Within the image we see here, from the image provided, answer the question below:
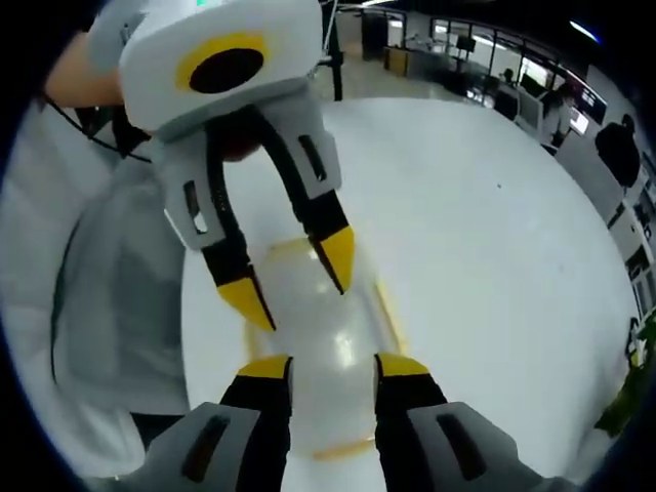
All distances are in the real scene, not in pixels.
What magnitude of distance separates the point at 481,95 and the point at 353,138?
4800 millimetres

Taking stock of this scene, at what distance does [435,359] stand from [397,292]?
0.088 meters

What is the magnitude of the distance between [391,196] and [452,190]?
120 millimetres

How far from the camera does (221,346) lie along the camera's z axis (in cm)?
21.2

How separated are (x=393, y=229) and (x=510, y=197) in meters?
0.290

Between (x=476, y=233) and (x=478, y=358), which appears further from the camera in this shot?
(x=476, y=233)

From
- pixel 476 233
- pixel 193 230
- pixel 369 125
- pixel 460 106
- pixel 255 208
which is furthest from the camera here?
pixel 460 106

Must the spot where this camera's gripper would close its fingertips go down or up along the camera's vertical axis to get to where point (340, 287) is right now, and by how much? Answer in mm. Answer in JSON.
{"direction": "up", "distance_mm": 32}

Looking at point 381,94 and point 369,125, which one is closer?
point 369,125

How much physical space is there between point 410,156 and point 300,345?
383 millimetres

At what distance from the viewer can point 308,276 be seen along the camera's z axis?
10.08 inches

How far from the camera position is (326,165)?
0.108 meters

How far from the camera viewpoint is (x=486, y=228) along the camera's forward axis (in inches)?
10.90

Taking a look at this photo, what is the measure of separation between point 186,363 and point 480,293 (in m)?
0.378

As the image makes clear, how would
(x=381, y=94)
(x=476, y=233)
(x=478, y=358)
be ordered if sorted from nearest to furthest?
1. (x=478, y=358)
2. (x=476, y=233)
3. (x=381, y=94)

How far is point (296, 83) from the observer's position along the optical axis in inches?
2.85

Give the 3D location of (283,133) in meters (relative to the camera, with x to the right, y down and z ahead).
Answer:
(-0.024, -0.059, 0.094)

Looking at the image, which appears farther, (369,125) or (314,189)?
(369,125)

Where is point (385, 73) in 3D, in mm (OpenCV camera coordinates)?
(1154, -3779, 3305)

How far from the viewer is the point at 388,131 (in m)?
0.442

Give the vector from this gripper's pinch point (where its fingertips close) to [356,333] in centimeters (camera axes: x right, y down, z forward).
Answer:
(1.5, 2.9, 8.8)

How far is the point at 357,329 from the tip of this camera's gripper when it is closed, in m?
0.095

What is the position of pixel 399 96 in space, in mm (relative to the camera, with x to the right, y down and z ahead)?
(967, -2213, 2393)

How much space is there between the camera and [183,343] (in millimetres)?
213

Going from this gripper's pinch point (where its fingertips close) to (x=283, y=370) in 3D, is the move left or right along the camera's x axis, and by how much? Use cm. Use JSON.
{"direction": "left", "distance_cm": 3.2}

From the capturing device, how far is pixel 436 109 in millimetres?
551

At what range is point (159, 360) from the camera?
0.190 meters
